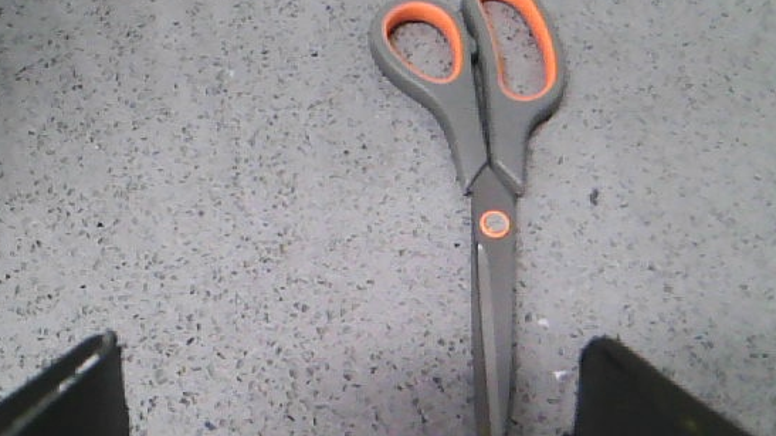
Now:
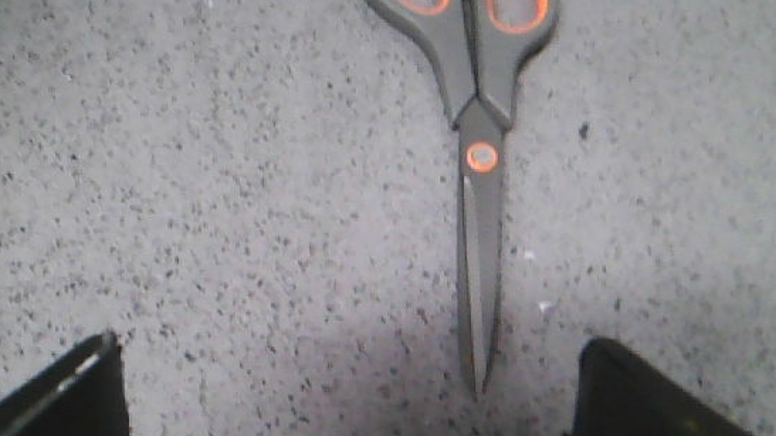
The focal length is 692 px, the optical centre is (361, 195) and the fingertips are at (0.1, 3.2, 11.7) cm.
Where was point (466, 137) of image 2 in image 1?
[479, 203]
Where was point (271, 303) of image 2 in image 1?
[289, 370]
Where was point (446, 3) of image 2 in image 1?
[457, 71]
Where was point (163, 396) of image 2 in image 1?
out of view
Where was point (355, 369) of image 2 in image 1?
out of view
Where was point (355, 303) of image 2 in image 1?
[372, 371]
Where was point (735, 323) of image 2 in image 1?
[750, 392]
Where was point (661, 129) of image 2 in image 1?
[670, 195]
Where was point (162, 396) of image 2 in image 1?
out of view
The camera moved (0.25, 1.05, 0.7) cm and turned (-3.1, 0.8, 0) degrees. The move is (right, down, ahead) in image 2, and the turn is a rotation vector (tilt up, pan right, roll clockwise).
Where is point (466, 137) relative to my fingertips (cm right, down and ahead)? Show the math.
Match in image 1: (479, 203)
Lens distortion: small
Without the rotation = (479, 203) rotated by (3.1, -0.8, 0) degrees = (469, 166)
Shift in y = 166 - 137 = 29 px
Pixels from centre = 166 - 195 = -29 px
Depth = (focal length · move down - pixels from centre · move ahead) / shift = (692 · 1.05 - (-29) · 0.7) / 29 = (726.6 - (-20.3)) / 29 = 746.9 / 29 = 25.8 cm
Right of the camera = (x - centre x) · depth / focal length = (466 - 361) · 25.8 / 692 = 3.9 cm
Down from the camera = (y - centre y) · depth / focal length = (137 - 195) · 25.8 / 692 = -2.2 cm
Offset = (right, down, depth) - fingertips = (3.9, -2.2, 25.8) - (0.1, 3.2, 11.7) = (3.8, -5.4, 14.1) cm
Would the fingertips close on that exact spot? no
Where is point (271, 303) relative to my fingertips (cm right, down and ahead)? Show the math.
Match in image 1: (289, 370)
Lens distortion: small
Without the rotation = (289, 370) rotated by (3.1, -0.8, 0) degrees = (280, 331)
Shift in y = 331 - 303 = 28 px
Pixels from centre = 331 - 195 = 136 px
Depth = (focal length · move down - pixels from centre · move ahead) / shift = (692 · 1.05 - 136 · 0.7) / 28 = (726.6 - 95.2) / 28 = 631.4 / 28 = 22.6 cm
Right of the camera = (x - centre x) · depth / focal length = (271 - 361) · 22.6 / 692 = -2.9 cm
Down from the camera = (y - centre y) · depth / focal length = (303 - 195) · 22.6 / 692 = 3.5 cm
Offset = (right, down, depth) - fingertips = (-2.9, 3.5, 22.6) - (0.1, 3.2, 11.7) = (-3.0, 0.3, 10.9) cm
Would the fingertips close on that exact spot? no
